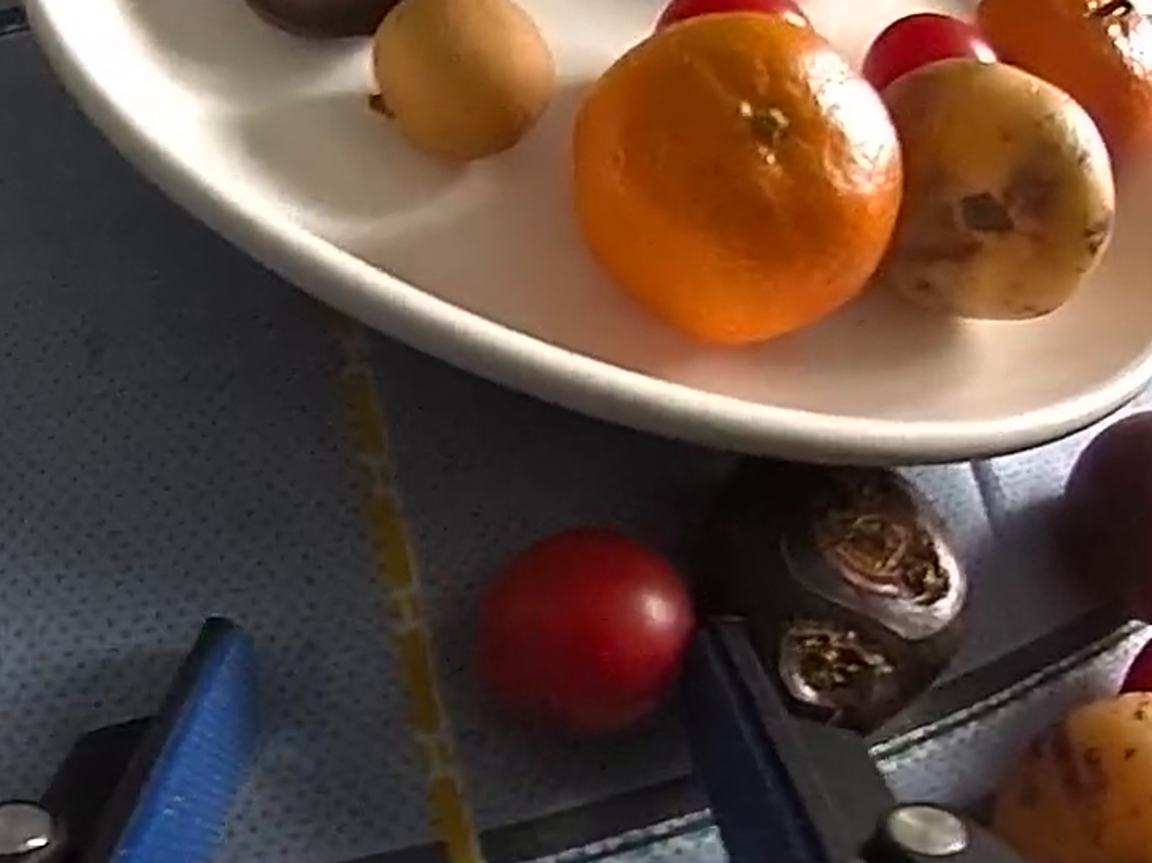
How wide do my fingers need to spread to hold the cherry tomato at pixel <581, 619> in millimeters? about 25 mm
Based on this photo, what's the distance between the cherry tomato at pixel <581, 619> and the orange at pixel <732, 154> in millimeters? about 60 mm
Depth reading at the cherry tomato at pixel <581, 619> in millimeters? about 111 mm
